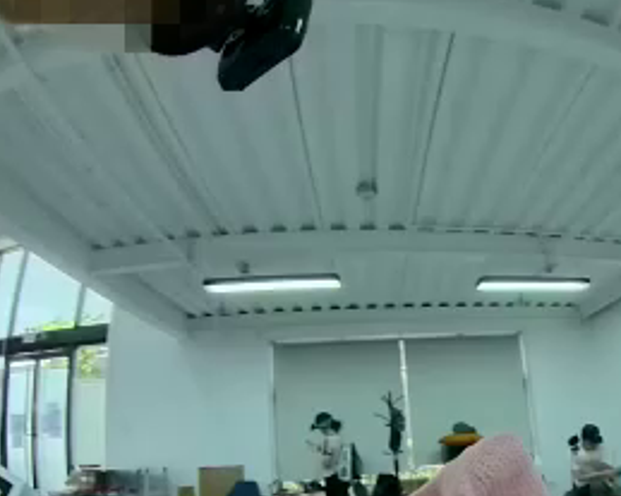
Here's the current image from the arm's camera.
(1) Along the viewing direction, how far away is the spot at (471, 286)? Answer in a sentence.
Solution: From the look of it, the spot at (471, 286) is 3.86 m from the camera.
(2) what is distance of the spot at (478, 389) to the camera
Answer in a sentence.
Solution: The distance from the camera to the spot at (478, 389) comes out to 3.84 m.
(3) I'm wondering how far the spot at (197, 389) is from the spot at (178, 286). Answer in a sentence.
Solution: A straight line from the spot at (178, 286) to the spot at (197, 389) would be 1.25 m long.
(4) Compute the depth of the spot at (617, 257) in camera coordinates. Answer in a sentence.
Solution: From the viewpoint of this photo, the spot at (617, 257) is 2.65 m away.
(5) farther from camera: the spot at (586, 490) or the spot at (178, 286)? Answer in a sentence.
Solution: Comparing the spot at (178, 286) and the spot at (586, 490), the more distant object is the spot at (178, 286).
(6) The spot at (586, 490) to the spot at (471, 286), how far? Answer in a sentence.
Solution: The distance from the spot at (586, 490) to the spot at (471, 286) is 2.60 m.
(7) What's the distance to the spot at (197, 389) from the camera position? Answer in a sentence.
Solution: The spot at (197, 389) lies at roughly 4.31 m from the camera.
